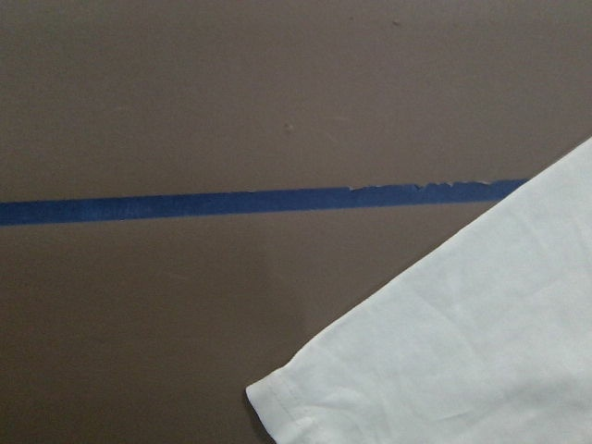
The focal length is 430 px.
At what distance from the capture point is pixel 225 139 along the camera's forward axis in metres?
0.189

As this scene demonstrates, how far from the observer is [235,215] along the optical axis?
19.0 cm

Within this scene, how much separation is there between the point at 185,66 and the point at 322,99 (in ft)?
0.201

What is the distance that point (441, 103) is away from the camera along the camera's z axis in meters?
0.199

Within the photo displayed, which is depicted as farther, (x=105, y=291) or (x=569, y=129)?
(x=569, y=129)

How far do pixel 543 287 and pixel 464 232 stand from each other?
0.156 feet

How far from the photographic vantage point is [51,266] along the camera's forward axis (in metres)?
0.181

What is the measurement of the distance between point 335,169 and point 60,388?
0.152m

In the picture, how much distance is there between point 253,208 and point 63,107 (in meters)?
0.090

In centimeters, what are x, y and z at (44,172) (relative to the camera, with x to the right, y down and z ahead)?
(-10.6, -2.2, 18.0)

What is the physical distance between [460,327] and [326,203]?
86 millimetres

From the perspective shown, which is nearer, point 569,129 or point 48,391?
point 48,391

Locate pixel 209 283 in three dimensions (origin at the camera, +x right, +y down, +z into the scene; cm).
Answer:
(-3.8, 2.6, 18.9)

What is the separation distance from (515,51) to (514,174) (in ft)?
0.191

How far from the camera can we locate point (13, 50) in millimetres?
178

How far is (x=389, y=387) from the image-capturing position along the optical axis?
0.648ft

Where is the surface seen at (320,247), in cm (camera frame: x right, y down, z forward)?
(1.1, 1.0, 19.4)

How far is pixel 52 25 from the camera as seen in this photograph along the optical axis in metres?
0.180

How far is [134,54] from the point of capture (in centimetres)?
18.4

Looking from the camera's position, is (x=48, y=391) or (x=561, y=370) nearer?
(x=48, y=391)

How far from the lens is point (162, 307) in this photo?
0.187 m
